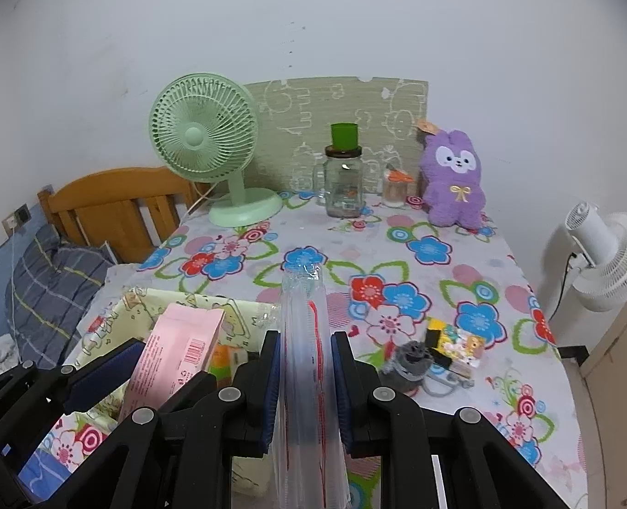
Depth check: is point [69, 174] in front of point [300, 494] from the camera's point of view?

no

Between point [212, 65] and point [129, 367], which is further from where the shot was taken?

point [212, 65]

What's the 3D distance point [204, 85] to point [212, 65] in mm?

247 millimetres

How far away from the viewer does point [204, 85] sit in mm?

382 millimetres

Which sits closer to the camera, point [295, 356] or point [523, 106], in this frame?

point [295, 356]

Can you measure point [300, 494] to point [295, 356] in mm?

52 millimetres

